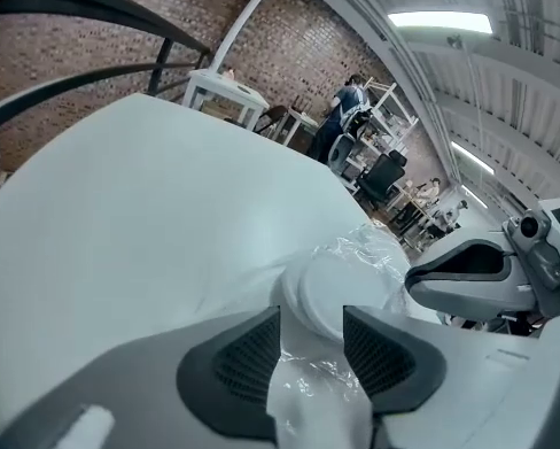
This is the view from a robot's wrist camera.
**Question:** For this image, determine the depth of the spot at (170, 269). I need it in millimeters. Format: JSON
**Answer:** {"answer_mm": 133}

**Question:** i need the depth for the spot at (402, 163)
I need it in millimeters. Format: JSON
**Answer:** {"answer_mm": 2214}

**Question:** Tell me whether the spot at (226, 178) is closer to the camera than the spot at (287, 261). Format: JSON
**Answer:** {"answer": false}

